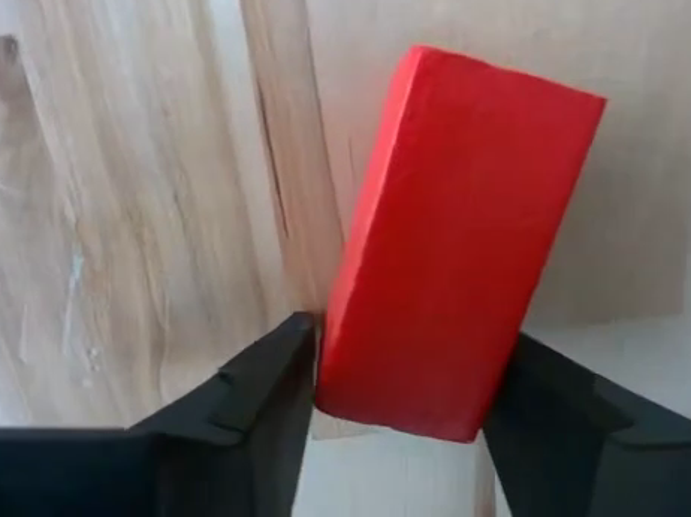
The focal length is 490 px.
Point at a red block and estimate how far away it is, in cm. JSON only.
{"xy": [486, 135], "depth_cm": 6.9}
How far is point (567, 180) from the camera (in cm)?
7.1
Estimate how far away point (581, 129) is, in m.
0.07
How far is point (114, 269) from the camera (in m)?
0.10
